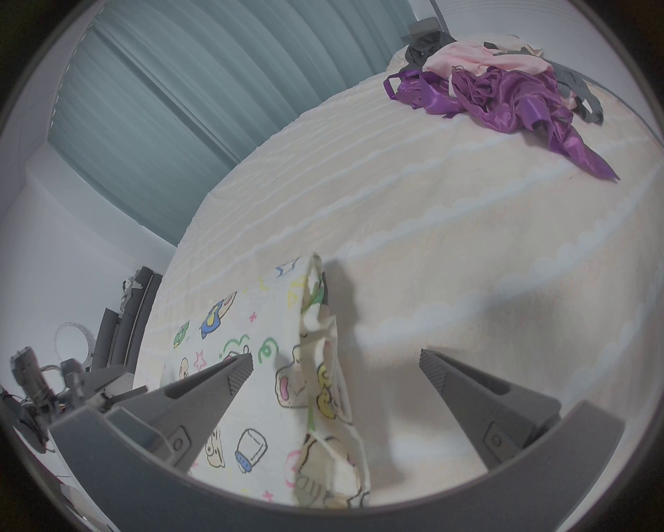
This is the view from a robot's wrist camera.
Point (299, 102) sits deeper in the scene than point (269, 163), by 446 millimetres.
Point (371, 265) sits deeper in the scene than point (472, 252), by 39 millimetres.
Point (340, 192) sits deeper in the scene than point (254, 398), by 123 millimetres.
Point (371, 265) and point (472, 252) sit about 79 millimetres from each other.
The estimated depth of point (451, 269) from the camera is 111 millimetres.
distance from point (451, 269) to point (340, 192) is roughly 163 millimetres
